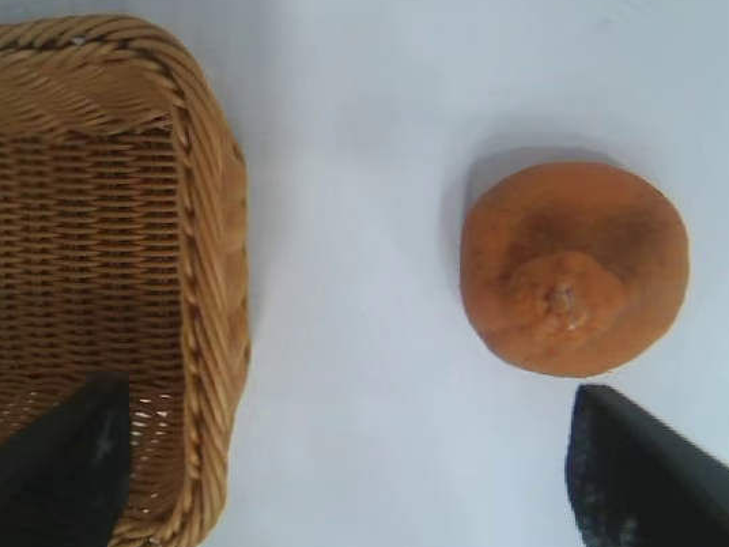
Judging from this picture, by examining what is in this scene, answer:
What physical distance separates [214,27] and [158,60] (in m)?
0.10

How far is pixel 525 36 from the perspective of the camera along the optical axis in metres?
0.28

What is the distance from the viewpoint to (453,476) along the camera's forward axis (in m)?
0.32

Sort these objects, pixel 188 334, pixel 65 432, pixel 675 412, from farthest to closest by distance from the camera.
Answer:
pixel 675 412, pixel 188 334, pixel 65 432

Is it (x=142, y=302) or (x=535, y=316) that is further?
(x=142, y=302)

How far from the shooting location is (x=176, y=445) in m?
0.30

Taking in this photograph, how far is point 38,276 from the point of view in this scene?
34.2cm

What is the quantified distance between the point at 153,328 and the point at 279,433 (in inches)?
3.08

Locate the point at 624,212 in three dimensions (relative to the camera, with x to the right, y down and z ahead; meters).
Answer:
(0.092, -0.022, 0.249)

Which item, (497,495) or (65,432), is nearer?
(65,432)

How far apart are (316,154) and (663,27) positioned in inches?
5.85

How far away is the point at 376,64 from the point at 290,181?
6.4 centimetres

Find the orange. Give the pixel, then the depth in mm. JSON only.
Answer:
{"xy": [573, 266], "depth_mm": 230}

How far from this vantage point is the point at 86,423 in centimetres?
10.1

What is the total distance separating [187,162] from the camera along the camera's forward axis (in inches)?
8.81

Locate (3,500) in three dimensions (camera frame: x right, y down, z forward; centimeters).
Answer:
(-4.1, 2.6, 8.0)

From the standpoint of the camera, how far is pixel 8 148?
1.099 ft

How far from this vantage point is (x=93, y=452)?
4.10 inches
